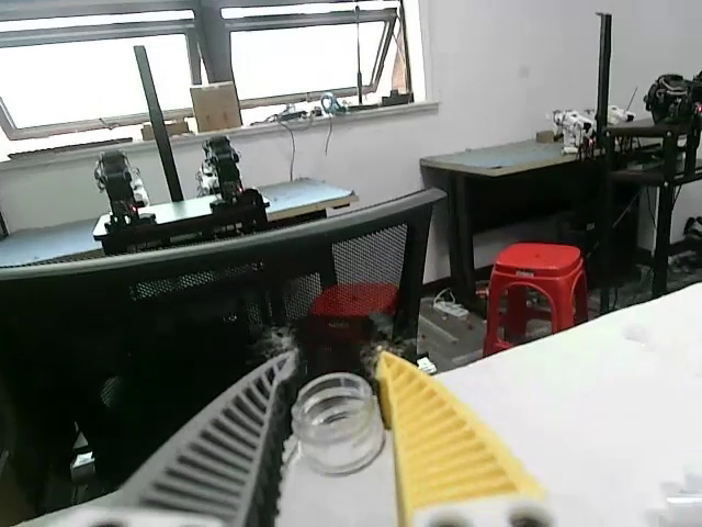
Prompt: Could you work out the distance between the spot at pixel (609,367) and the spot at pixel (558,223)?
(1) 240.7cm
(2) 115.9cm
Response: (1) 240.7cm

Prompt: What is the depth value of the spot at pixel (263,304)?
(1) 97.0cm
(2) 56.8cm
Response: (2) 56.8cm

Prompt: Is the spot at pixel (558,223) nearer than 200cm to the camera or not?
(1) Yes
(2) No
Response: (2) No

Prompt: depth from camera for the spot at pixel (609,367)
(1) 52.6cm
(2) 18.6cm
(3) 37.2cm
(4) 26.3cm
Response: (1) 52.6cm

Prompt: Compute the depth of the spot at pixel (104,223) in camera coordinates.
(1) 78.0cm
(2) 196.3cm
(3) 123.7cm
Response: (3) 123.7cm

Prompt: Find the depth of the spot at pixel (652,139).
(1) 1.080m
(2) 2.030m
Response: (2) 2.030m

